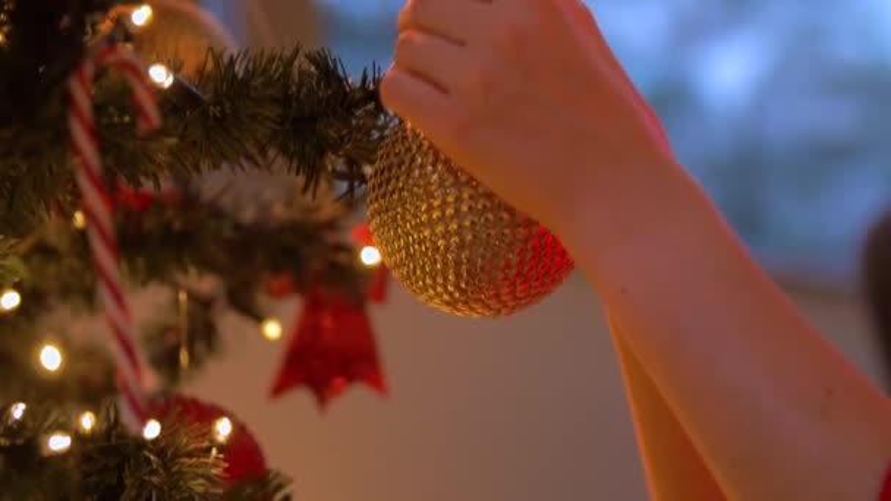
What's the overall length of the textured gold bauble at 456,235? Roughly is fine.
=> 8 centimetres
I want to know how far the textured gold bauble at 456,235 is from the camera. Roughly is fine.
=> 51 centimetres
